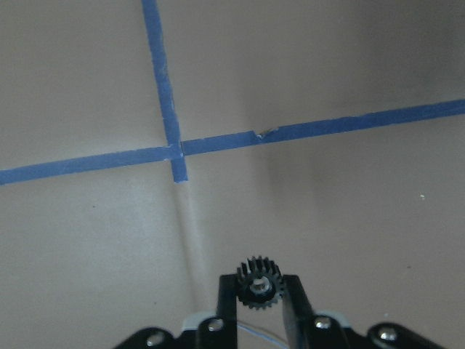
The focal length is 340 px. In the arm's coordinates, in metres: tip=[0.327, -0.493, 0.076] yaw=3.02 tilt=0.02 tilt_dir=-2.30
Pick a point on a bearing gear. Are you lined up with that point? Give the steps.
Bearing gear: at (257, 281)
Going straight down, the gripper lands at: (258, 296)
Offset right in the image ≈ -0.001 m
Offset up in the image ≈ 0.011 m
Image right, in the arm's axes = (cos(yaw), sin(yaw)) = (cos(3.02), sin(3.02)) = (-0.993, 0.121)
Image up, in the arm's axes = (-sin(yaw), cos(yaw)) = (-0.121, -0.993)
Move = offset right × image right + offset up × image up = -0.001 × (-0.993, 0.121) + 0.011 × (-0.121, -0.993) = (0.000, -0.011) m
New position = tip + move = (0.327, -0.493) + (0.000, -0.011) = (0.327, -0.504) m
Length of the move = √(0.000² + (-0.011)²) = 0.011 m
Lined up (within 0.02 m)? 0.011 < 0.02, so yes
